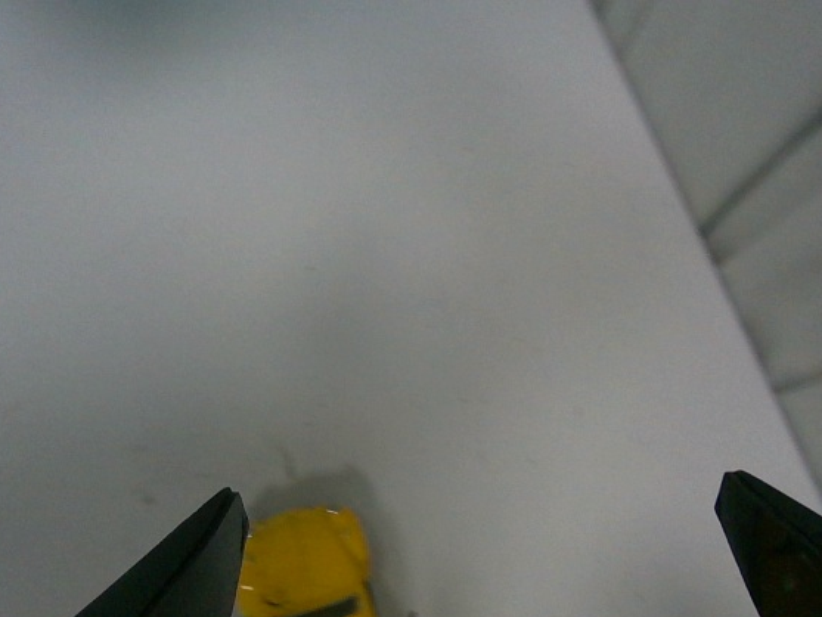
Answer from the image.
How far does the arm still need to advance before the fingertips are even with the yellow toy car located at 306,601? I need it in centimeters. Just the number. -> 5.3
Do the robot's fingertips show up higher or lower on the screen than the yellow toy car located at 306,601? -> Higher.
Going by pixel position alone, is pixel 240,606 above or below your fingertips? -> Below.
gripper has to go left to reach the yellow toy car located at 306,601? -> Yes.
